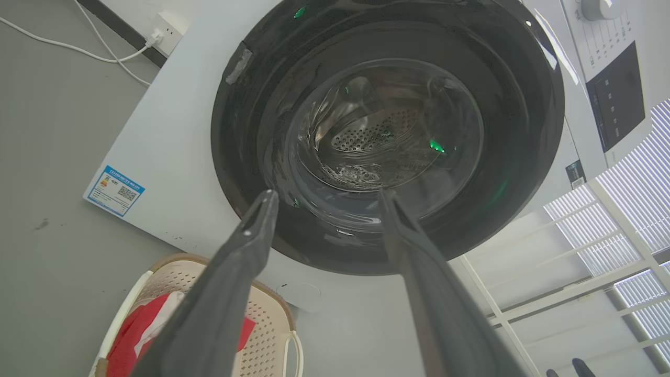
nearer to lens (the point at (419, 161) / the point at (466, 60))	the point at (466, 60)
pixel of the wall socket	(170, 23)
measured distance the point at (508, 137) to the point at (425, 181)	0.150 m
